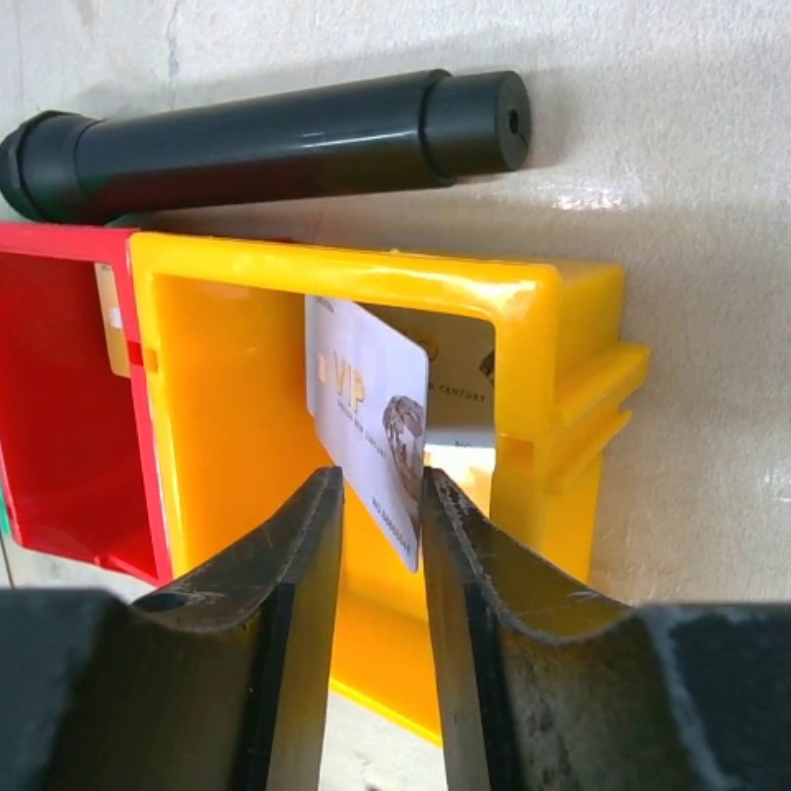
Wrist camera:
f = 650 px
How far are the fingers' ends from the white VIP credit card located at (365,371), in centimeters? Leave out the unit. 2.9
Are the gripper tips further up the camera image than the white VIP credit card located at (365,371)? no
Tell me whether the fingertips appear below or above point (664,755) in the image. above
